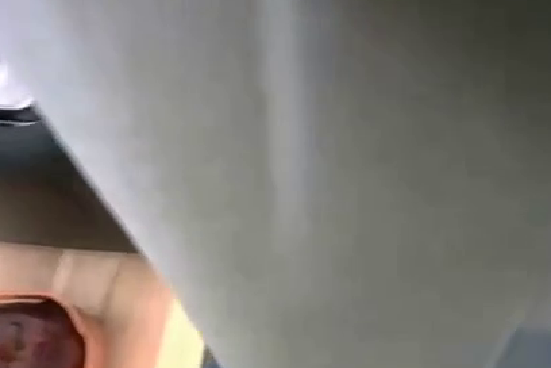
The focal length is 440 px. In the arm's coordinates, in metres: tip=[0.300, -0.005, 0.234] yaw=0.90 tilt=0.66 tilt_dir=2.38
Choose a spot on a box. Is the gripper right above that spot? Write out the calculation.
Box: pixel (413, 199)
Going straight down, the gripper lands at: (376, 320)
Offset right in the picture: about -0.005 m (as if seen from straight overhead; perspective puts the point's pixel right of the landing spot)
Offset up in the picture: about 0.005 m
Picture right, in the arm's axes = (cos(yaw), sin(yaw)) = (cos(0.90), sin(0.90)) = (0.622, 0.783)
Picture up, in the arm's axes = (-sin(yaw), cos(yaw)) = (-0.783, 0.622)
Move = offset right * picture right + offset up * picture up = -0.005 * (0.622, 0.783) + 0.005 * (-0.783, 0.622) = (-0.007, -0.001) m
Target = tip + move = (0.300, -0.005) + (-0.007, -0.001) = (0.293, -0.006) m
Distance to move = sqrt((-0.007)^2 + (-0.001)^2) = 0.007 m
Lined up (within 0.02 m)? 0.007 < 0.02, so yes
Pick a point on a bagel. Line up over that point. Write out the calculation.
Bagel: pixel (23, 340)
Going straight down, the gripper lands at: (376, 320)
Offset right in the picture: about -0.191 m
Offset up in the picture: about 0.009 m (as if seen from straight overhead; perspective puts the point's pixel below the landing spot)
Picture right, in the arm's axes = (cos(yaw), sin(yaw)) = (cos(0.90), sin(0.90)) = (0.622, 0.783)
Picture up, in the arm's axes = (-sin(yaw), cos(yaw)) = (-0.783, 0.622)
Move = offset right * picture right + offset up * picture up = -0.191 * (0.622, 0.783) + 0.009 * (-0.783, 0.622) = (-0.126, -0.144) m
Target = tip + move = (0.300, -0.005) + (-0.126, -0.144) = (0.174, -0.149) m
Distance to move = sqrt((-0.126)^2 + (-0.144)^2) = 0.191 m
Lined up already (within 0.02 m)? 0.191 >= 0.02, so no
